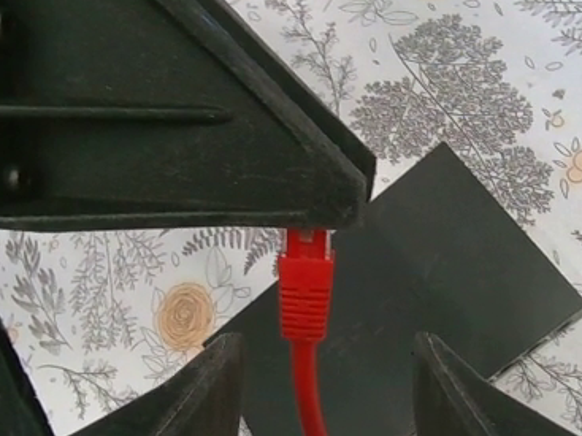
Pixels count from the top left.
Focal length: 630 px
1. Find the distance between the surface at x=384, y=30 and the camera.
approx. 0.355 metres
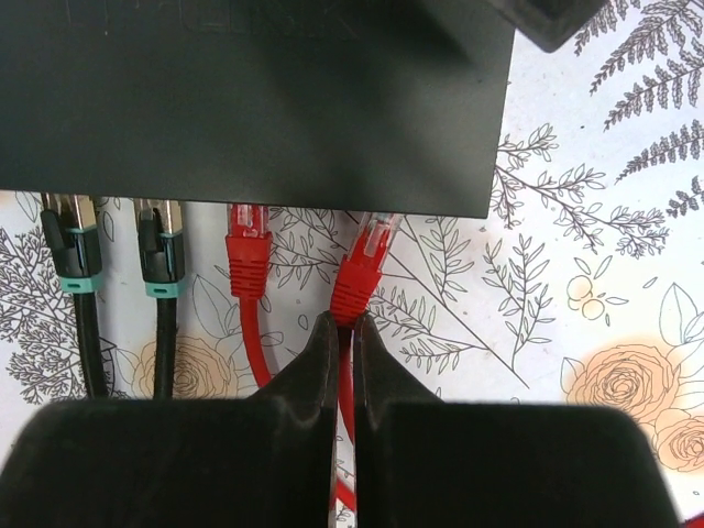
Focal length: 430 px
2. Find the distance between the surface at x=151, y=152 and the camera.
approx. 0.115 metres
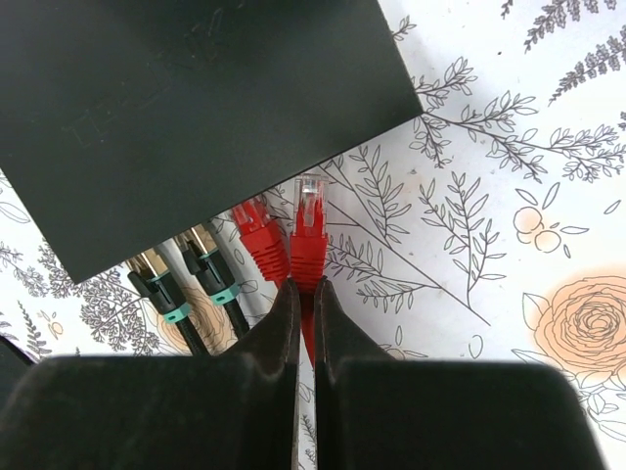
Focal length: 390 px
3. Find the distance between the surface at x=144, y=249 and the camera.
approx. 0.148 metres
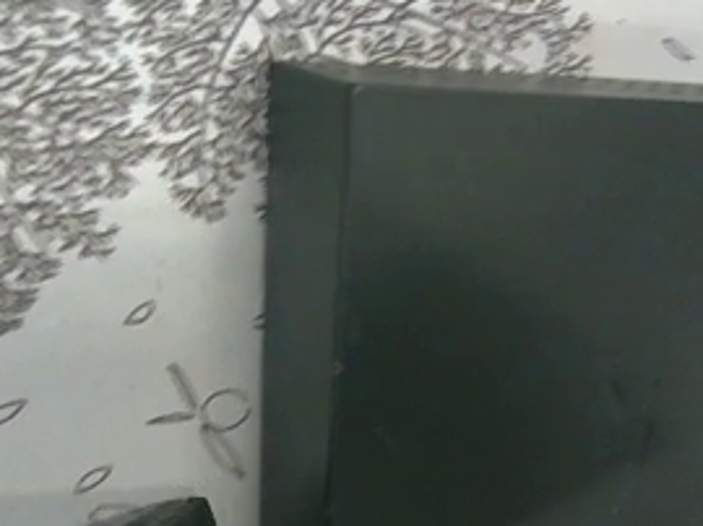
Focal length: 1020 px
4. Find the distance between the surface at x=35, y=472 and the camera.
approx. 0.142 metres
